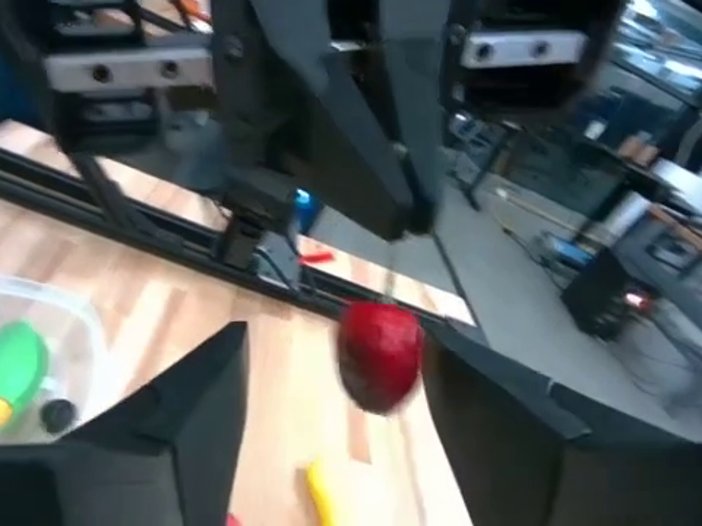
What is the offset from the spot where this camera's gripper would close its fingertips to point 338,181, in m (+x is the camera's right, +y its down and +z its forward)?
(-0.002, -0.038, 0.004)

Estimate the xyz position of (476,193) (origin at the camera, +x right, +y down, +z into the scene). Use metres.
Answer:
(1.244, -0.701, 4.968)

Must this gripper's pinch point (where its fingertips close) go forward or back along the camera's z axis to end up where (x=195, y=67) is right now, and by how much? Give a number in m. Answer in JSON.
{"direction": "forward", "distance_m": 0.032}

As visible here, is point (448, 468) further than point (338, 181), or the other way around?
point (448, 468)

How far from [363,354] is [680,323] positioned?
402.5 cm

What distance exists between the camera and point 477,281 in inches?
127.83

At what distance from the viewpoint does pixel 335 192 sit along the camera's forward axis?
0.12 metres

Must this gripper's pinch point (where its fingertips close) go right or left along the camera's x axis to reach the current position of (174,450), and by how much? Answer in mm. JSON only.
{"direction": "left", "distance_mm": 21}

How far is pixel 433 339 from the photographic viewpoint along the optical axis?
0.335ft

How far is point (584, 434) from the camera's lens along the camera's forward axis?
6.4 centimetres

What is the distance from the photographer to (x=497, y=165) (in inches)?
192.21

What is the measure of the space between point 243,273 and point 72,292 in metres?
0.20

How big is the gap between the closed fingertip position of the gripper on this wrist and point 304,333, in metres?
0.47

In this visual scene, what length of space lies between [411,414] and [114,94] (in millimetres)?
480

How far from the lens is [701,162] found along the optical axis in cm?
376.7

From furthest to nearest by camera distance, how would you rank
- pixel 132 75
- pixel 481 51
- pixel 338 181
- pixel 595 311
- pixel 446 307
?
1. pixel 595 311
2. pixel 446 307
3. pixel 481 51
4. pixel 132 75
5. pixel 338 181

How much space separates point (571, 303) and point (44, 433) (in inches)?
147.15

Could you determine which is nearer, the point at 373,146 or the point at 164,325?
the point at 373,146

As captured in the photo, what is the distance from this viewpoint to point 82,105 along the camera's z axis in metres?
0.15

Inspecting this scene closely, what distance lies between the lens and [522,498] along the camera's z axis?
71 mm

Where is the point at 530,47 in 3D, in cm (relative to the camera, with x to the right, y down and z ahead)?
(5.9, -7.2, 16.5)

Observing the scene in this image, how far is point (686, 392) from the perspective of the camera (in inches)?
123.28

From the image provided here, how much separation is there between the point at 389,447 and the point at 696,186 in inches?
166.83

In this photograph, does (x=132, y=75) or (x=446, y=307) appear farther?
(x=446, y=307)

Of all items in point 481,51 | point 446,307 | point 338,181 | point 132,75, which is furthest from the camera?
point 446,307

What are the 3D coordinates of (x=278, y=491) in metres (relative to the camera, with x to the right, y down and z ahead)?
(-0.060, 0.189, 0.389)

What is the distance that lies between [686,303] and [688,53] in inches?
79.11
